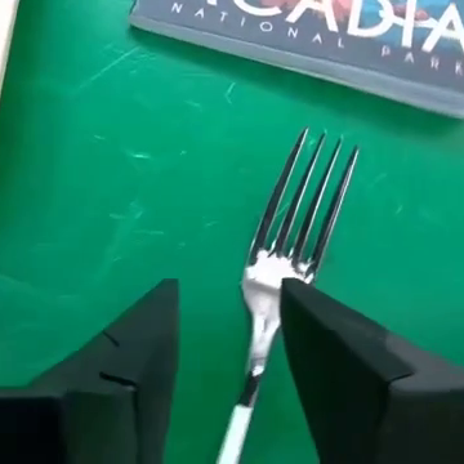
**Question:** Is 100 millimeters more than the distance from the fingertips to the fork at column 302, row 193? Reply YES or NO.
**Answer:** YES

